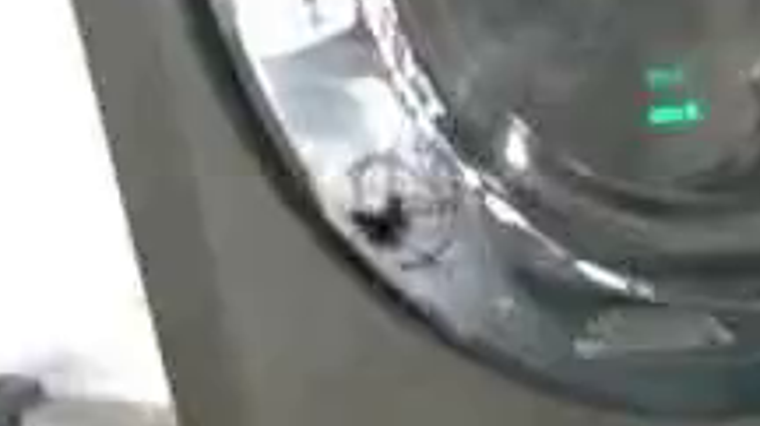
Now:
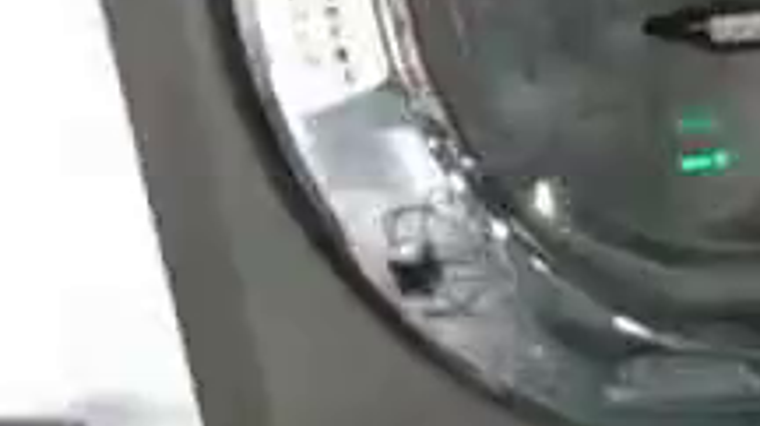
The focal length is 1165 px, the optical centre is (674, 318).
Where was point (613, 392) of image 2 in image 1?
[583, 345]
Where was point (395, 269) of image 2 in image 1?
[362, 220]
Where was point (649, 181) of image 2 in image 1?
[620, 131]
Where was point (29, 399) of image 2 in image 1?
out of view
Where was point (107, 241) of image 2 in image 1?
[60, 193]
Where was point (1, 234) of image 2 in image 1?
out of view
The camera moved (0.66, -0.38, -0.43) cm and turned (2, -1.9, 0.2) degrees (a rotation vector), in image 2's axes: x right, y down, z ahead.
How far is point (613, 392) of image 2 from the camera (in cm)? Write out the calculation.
In image 1: (583, 345)
Lens distortion: small
Without the rotation = (583, 345) rotated by (-2, 1.9, -0.2) degrees = (622, 386)
Shift in x = 622 - 613 = 9 px, too small to triangulate
Depth by eye ≈ 63.3 cm
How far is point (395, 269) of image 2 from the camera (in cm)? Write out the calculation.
In image 1: (362, 220)
Lens distortion: small
Without the rotation = (362, 220) rotated by (-2, 1.9, -0.2) degrees = (403, 263)
Shift in x = 403 - 395 = 8 px, too small to triangulate
Depth by eye ≈ 59.4 cm
